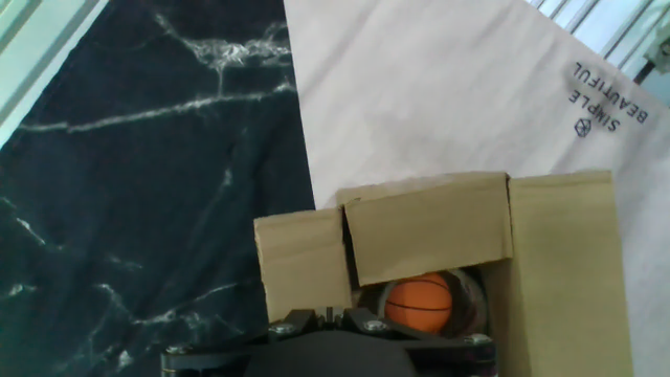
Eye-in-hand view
Question: Which one's further back, point [389, 237] or point [650, 43]?
Answer: Point [650, 43].

